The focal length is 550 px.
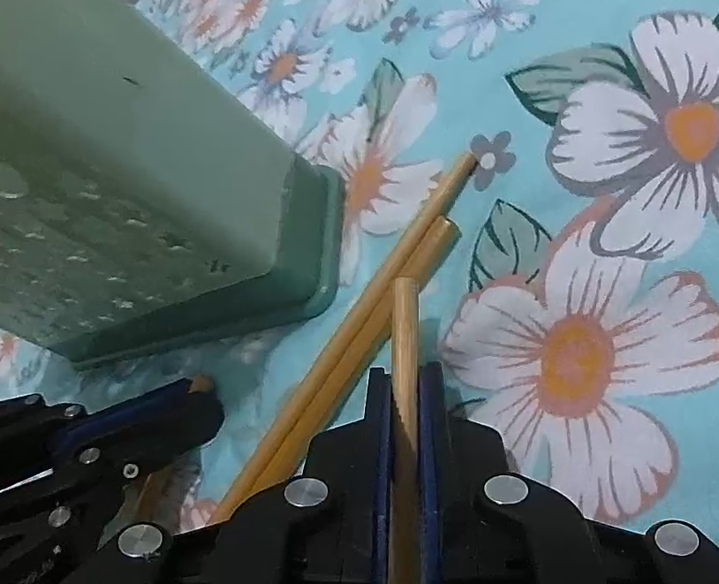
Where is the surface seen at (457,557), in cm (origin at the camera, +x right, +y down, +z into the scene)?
(1.3, 3.8, 7.1)

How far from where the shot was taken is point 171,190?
0.418ft

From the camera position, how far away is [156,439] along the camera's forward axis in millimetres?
152

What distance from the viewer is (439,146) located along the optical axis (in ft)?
0.506

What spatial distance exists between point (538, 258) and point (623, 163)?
0.031 meters

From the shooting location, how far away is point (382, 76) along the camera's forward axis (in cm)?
18.3

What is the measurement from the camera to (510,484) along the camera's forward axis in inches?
3.13

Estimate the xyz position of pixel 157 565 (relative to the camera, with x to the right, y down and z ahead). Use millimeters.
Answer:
(-29, 38, 66)

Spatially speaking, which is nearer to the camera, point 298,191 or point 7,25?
point 7,25

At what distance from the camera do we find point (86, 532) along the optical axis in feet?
0.375

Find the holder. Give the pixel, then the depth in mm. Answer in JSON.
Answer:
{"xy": [72, 168], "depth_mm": 113}

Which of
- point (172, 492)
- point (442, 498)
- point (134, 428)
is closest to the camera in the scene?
point (442, 498)

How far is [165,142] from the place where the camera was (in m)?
0.126

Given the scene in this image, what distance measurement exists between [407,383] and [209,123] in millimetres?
88

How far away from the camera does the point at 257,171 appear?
15.6 centimetres

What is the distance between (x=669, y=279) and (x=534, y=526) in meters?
0.060

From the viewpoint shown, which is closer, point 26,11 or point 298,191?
point 26,11

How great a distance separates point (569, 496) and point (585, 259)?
2.02 inches
